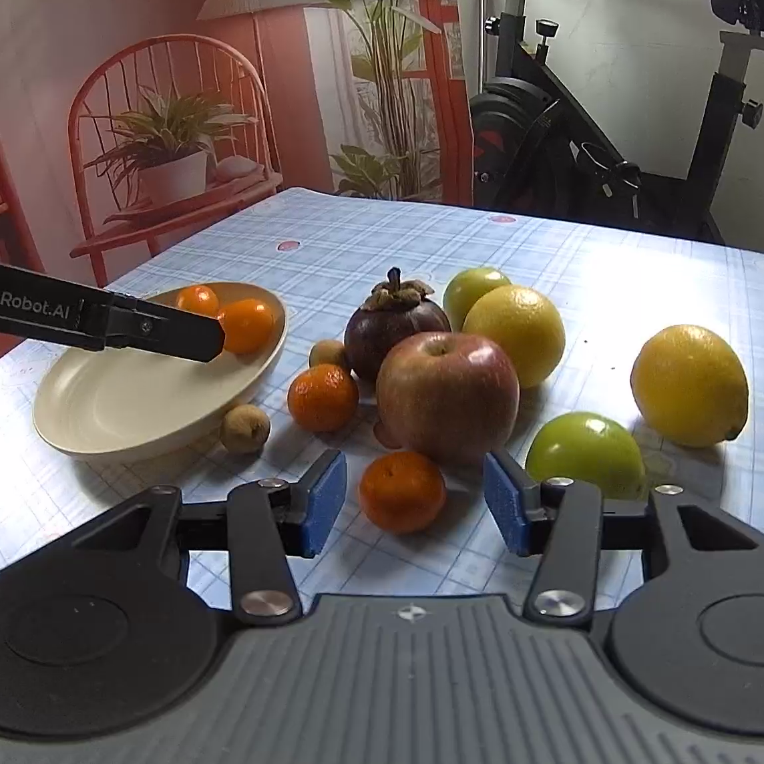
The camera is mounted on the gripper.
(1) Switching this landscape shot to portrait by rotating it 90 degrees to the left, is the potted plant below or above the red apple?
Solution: below
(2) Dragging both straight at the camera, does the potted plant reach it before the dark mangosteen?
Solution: no
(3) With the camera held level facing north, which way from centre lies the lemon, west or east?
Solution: east
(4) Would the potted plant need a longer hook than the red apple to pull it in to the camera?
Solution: yes
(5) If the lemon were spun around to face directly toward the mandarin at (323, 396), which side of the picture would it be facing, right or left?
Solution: left
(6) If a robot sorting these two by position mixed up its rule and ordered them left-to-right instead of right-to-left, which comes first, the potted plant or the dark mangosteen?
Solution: the potted plant
